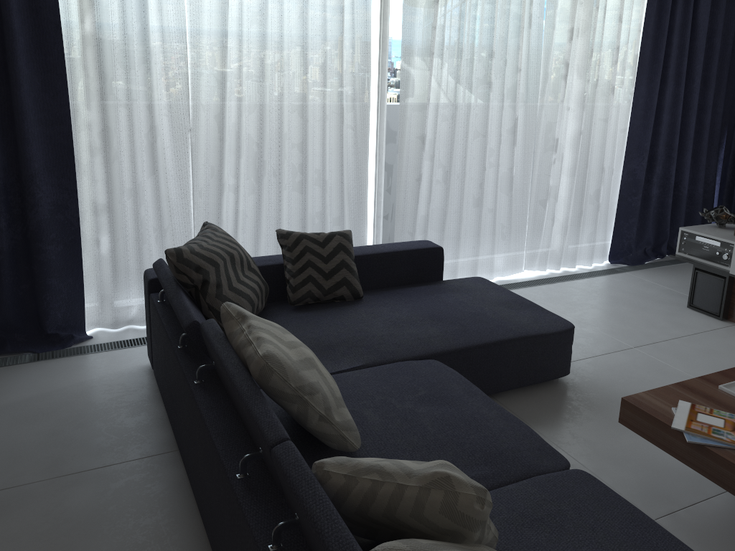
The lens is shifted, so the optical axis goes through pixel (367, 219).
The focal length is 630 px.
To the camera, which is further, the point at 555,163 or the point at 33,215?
the point at 555,163

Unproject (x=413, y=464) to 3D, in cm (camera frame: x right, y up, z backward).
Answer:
(10, -55, -142)

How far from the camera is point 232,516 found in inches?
63.5

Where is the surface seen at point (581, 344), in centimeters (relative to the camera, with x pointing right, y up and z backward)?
(121, -71, -358)

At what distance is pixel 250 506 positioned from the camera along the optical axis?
1520 millimetres

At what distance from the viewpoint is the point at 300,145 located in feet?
12.5

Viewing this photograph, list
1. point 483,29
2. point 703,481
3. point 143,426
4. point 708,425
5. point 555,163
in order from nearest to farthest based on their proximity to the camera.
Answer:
point 708,425 → point 703,481 → point 143,426 → point 483,29 → point 555,163

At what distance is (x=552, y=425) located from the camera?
274 centimetres

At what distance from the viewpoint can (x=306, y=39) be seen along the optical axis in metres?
3.65

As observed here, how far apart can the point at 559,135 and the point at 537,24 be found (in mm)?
825

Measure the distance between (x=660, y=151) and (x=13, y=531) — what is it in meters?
4.87

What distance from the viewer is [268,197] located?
383cm

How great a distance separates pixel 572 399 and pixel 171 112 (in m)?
2.52

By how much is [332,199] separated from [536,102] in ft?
5.36

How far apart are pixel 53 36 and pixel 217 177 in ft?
3.52

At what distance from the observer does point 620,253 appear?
5.19 meters

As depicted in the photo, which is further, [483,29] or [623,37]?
[623,37]

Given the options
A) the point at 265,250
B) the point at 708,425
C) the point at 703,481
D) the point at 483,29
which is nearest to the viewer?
the point at 708,425

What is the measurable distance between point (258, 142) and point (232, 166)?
0.21m

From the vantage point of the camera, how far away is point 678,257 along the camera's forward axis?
13.9 ft

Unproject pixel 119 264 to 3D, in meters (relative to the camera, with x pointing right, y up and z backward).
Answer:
(-1.37, -0.25, -3.51)

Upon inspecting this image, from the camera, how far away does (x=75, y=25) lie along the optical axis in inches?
126
